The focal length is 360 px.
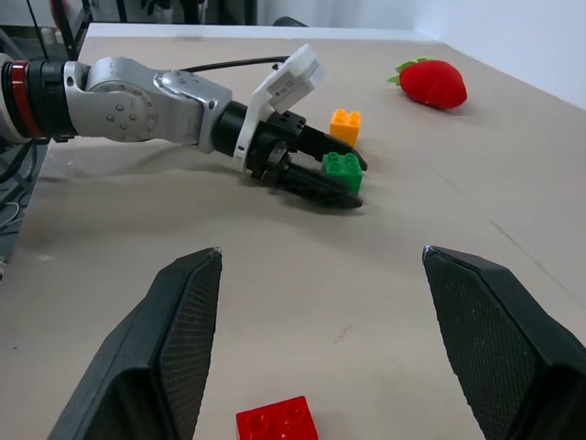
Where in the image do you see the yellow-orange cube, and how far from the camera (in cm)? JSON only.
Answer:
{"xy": [345, 126], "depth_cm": 36.7}

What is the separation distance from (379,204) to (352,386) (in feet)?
0.571

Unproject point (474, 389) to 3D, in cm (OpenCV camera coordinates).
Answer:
(3.9, 3.6, 7.6)

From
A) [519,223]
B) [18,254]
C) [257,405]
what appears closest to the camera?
[257,405]

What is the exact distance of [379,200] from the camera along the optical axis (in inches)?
13.02

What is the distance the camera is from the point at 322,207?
0.315 m

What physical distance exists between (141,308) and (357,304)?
0.613 feet

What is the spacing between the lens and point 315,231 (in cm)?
29.0

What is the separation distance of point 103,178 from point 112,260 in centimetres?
10.6

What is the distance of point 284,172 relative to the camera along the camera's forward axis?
0.301 m

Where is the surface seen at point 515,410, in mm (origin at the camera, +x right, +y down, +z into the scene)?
(40, 34, 64)

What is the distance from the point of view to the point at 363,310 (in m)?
0.233

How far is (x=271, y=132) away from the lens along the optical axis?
0.303m

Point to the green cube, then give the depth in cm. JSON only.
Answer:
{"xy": [341, 171], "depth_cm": 30.4}

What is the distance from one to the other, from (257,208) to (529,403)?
256 millimetres

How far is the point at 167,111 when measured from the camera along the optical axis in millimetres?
294

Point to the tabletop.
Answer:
(457,228)

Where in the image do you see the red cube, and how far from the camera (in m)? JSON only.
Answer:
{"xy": [276, 423], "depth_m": 0.145}

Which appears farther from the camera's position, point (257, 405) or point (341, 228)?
point (341, 228)

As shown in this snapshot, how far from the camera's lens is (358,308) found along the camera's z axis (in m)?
0.234

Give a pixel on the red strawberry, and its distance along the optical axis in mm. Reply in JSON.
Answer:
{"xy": [431, 83], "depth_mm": 489}

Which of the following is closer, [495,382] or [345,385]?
[495,382]
